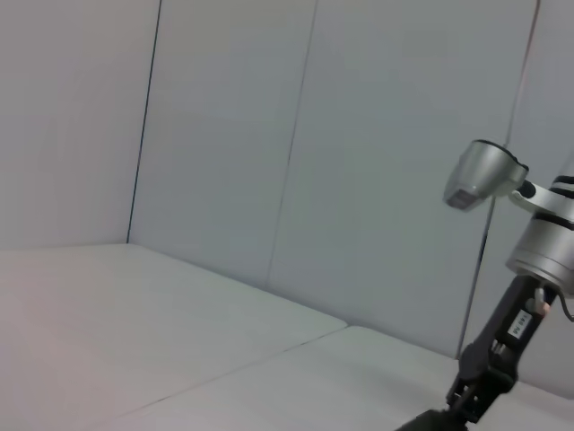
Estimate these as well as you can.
Checking pixel (262, 145) against pixel (560, 280), the farther from the camera turns out to be pixel (262, 145).
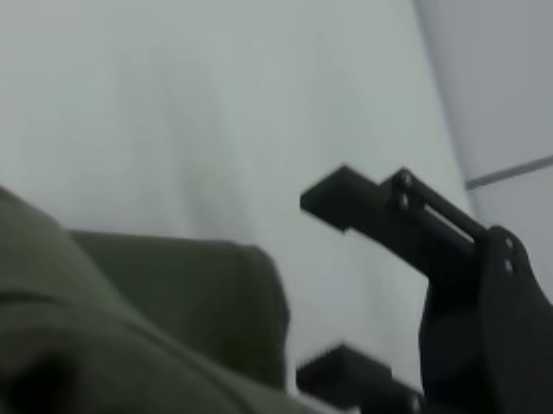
Checking pixel (76, 13) against pixel (513, 39), the farther from the camera turns out to be pixel (513, 39).
